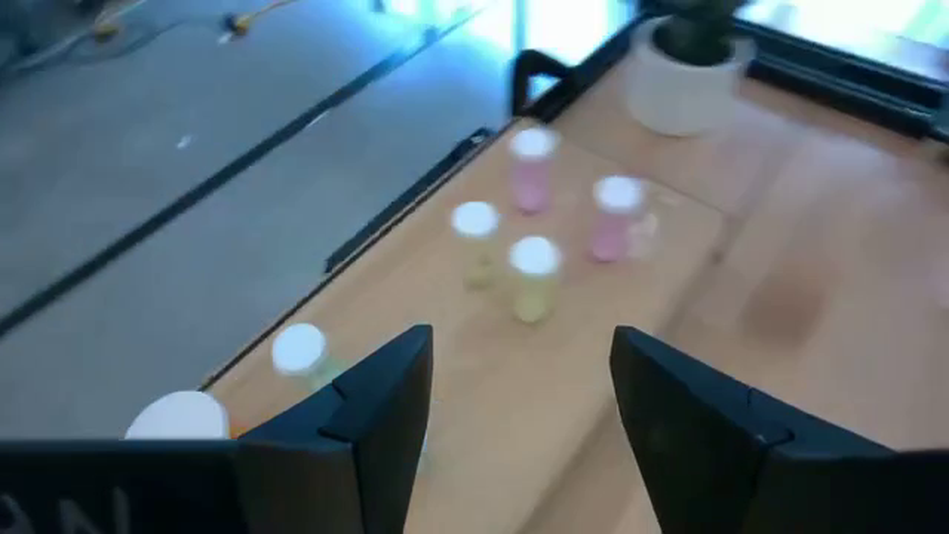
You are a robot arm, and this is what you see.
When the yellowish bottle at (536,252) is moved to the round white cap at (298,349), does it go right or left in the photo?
Left

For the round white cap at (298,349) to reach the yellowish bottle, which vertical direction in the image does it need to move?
Up

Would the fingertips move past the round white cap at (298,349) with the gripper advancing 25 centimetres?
Yes

